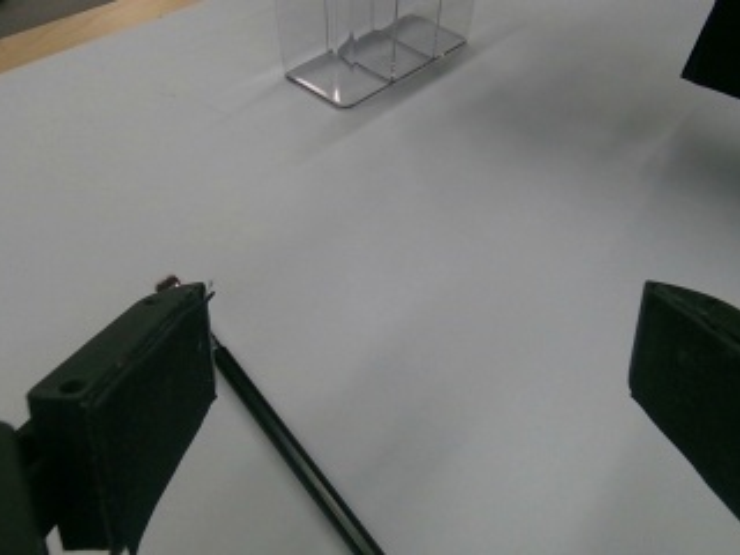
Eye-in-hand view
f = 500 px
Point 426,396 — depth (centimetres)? 18.7
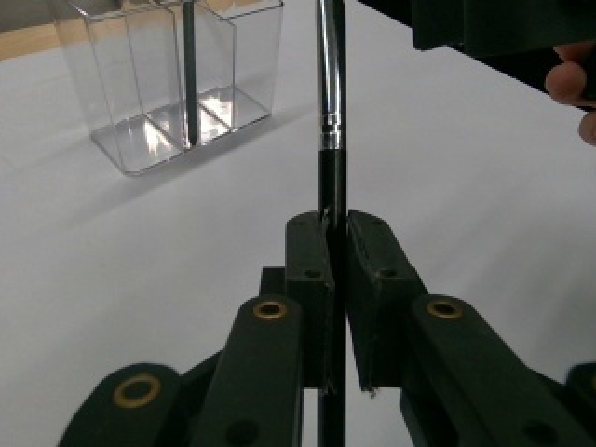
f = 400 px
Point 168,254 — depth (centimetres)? 22.3
